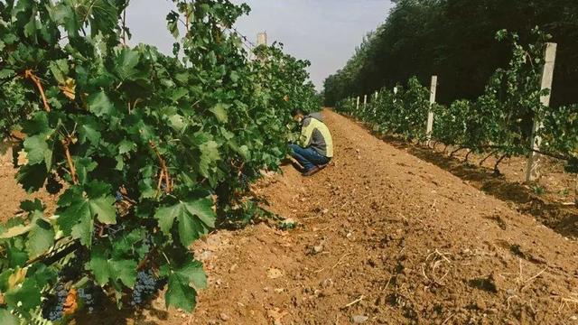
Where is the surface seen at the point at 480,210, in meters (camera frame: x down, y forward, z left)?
(0.49, 4.48, -1.92)

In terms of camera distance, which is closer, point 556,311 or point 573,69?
point 556,311

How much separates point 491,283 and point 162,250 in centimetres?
197

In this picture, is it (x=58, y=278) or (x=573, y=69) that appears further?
(x=573, y=69)

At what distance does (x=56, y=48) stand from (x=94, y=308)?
1789mm

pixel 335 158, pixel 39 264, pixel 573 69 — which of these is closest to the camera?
pixel 39 264

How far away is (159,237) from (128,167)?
1.29 ft

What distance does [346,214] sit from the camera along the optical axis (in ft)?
16.5

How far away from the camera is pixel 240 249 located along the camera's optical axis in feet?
13.4

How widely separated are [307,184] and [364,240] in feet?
11.9

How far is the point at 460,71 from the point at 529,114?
88.2 ft

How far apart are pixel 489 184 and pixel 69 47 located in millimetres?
6433

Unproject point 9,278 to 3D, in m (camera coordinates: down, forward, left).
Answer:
(0.41, 1.57, 0.99)

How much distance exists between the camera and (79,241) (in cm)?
213

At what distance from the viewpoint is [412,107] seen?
13000mm

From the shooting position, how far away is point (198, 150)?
7.10ft

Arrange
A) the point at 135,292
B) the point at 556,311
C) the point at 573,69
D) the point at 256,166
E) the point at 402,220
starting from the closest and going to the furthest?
1. the point at 556,311
2. the point at 135,292
3. the point at 402,220
4. the point at 256,166
5. the point at 573,69

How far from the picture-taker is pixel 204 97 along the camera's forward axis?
3064mm

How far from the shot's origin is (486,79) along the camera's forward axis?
28.9 meters

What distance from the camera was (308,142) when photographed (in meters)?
8.45

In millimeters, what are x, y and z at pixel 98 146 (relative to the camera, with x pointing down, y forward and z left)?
(-66, 1861, 794)

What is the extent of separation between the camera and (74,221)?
1646 millimetres

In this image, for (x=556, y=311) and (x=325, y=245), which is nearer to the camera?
(x=556, y=311)
